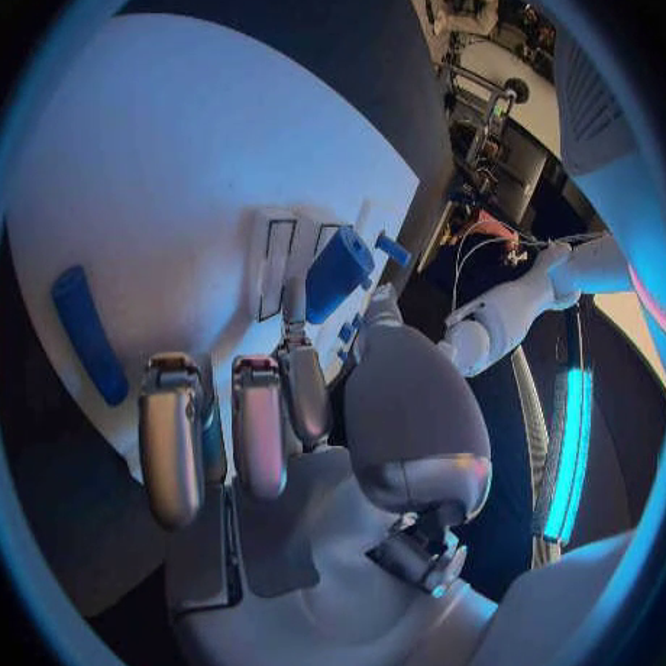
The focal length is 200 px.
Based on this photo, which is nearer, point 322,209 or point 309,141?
point 309,141

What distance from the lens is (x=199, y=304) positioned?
0.089 meters

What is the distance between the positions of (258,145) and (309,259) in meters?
0.065

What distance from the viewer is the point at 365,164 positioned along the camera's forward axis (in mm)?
140

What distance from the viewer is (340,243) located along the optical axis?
0.112 metres

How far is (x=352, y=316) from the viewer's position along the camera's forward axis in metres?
0.308

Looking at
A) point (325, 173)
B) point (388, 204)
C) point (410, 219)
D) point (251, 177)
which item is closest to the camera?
point (251, 177)

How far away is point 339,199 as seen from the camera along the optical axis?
13.9cm

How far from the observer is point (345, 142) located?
111 millimetres

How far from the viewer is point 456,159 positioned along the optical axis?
40.0 cm

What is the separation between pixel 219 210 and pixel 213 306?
4.3 centimetres

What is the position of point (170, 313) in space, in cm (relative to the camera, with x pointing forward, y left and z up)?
(7.5, 8.0, 0.8)

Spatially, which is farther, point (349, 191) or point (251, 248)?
point (349, 191)

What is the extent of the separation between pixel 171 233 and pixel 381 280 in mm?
353

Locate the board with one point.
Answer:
[162, 180]

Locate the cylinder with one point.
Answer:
[336, 272]

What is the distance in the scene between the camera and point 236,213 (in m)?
0.082

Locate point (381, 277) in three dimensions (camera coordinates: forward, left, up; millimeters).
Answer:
(360, -93, 85)

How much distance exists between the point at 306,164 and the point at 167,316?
10.1cm
